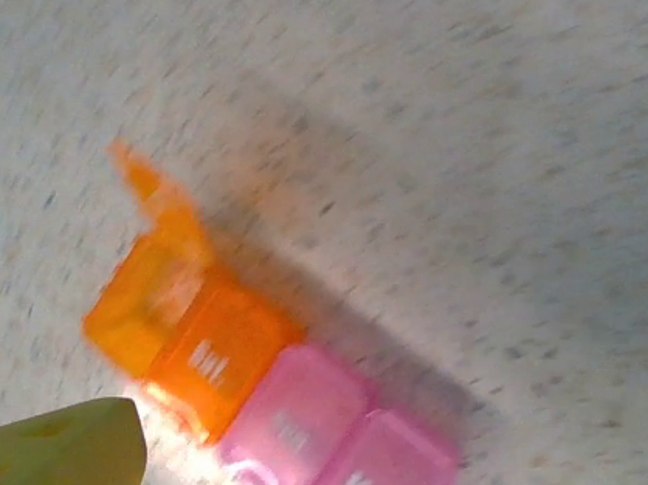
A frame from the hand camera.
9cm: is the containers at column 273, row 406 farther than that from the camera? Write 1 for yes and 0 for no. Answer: 1
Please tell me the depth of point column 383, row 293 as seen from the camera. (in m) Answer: roughly 0.186m
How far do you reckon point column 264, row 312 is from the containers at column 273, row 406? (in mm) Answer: roughly 27mm
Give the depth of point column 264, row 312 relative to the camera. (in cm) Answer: roughly 18.0cm
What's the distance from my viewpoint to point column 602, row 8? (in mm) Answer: roughly 171mm
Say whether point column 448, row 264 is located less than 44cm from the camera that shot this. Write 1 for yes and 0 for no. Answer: 1
